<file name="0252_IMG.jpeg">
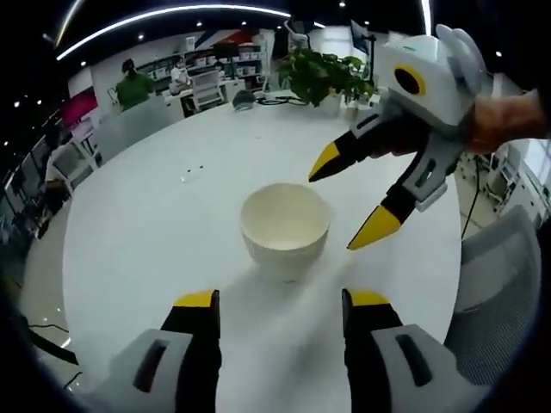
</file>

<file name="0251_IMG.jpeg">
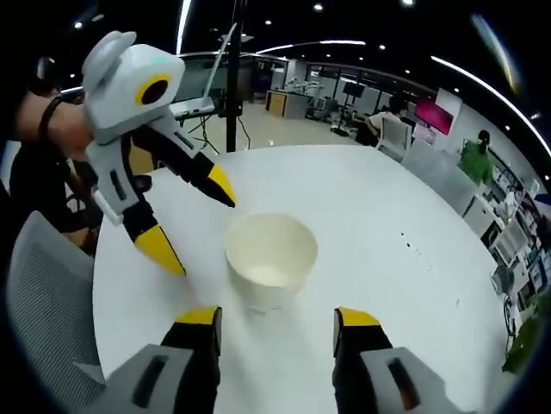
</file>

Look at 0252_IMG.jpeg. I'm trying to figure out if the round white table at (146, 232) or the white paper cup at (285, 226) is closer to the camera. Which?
The white paper cup
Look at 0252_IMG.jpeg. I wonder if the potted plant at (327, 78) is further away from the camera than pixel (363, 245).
Yep
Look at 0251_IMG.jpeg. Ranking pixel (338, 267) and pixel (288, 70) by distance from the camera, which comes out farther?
Pixel (288, 70)
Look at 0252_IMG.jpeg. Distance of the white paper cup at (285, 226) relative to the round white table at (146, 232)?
12.0in
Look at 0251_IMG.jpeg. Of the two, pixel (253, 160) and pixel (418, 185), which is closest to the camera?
Pixel (253, 160)
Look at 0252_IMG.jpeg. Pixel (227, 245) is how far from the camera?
10.4in
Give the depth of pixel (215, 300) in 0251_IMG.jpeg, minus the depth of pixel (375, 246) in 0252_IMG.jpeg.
-1.8in
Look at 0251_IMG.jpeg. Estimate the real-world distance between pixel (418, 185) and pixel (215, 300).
34.3in
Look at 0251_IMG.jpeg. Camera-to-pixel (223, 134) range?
105.2in
